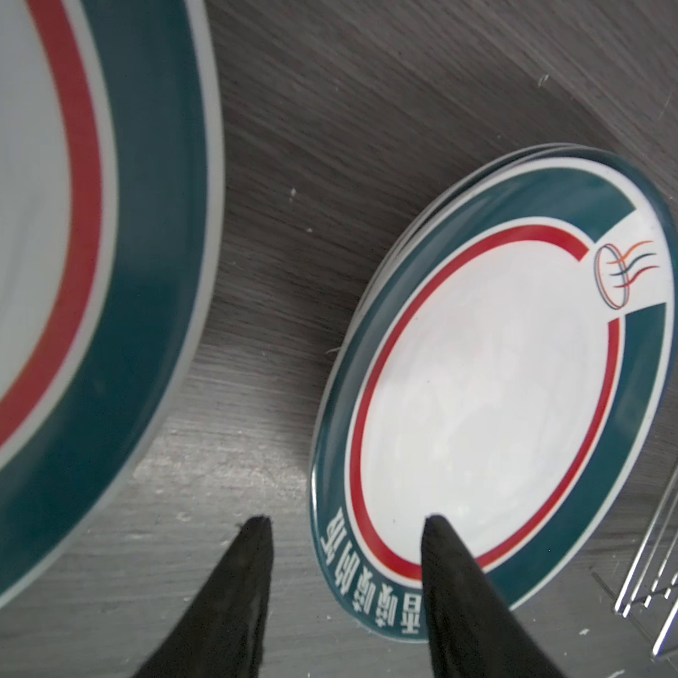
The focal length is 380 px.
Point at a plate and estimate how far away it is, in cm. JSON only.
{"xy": [504, 359], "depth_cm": 15.9}
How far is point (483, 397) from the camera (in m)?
0.161
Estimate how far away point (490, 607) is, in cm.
6.2
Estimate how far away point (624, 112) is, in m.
0.175
